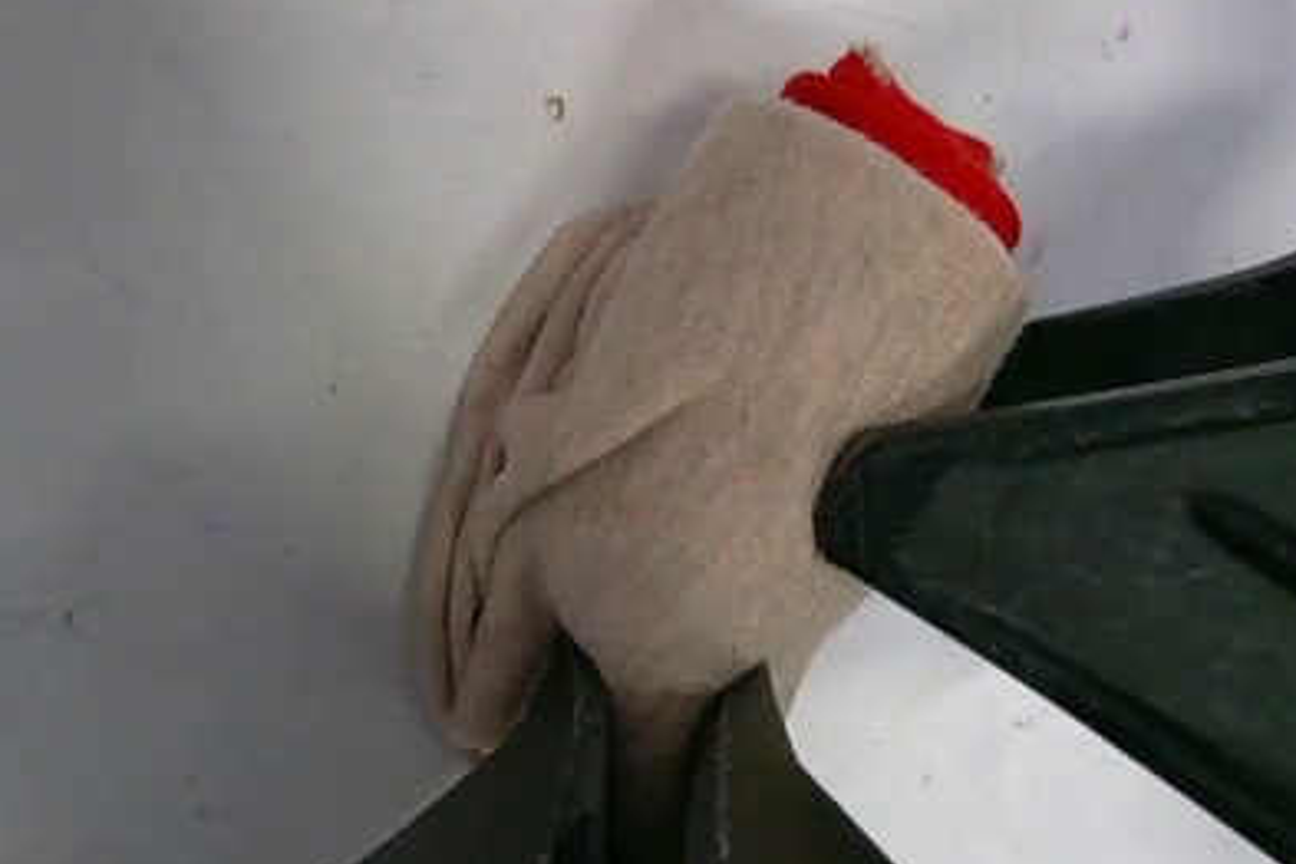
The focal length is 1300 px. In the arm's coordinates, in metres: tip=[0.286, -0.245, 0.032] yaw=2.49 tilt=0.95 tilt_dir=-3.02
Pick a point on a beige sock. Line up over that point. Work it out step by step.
Beige sock: at (684, 361)
Going straight down, the gripper lands at: (550, 619)
Error right in the picture ≈ -0.006 m (as if seen from straight overhead; perspective puts the point's pixel right of the landing spot)
Error up in the picture ≈ 0.038 m
Picture right, in the arm's axes = (cos(yaw), sin(yaw)) = (cos(2.49), sin(2.49)) = (-0.795, 0.606)
Picture up, in the arm's axes = (-sin(yaw), cos(yaw)) = (-0.606, -0.795)
Move = error right * picture right + error up * picture up = -0.006 * (-0.795, 0.606) + 0.038 * (-0.606, -0.795) = (-0.018, -0.034) m
Target = tip + move = (0.286, -0.245) + (-0.018, -0.034) = (0.268, -0.279) m
Length of the move = sqrt((-0.018)^2 + (-0.034)^2) = 0.038 m
Lined up before the move (within 0.02 m)? 0.038 >= 0.02, so no
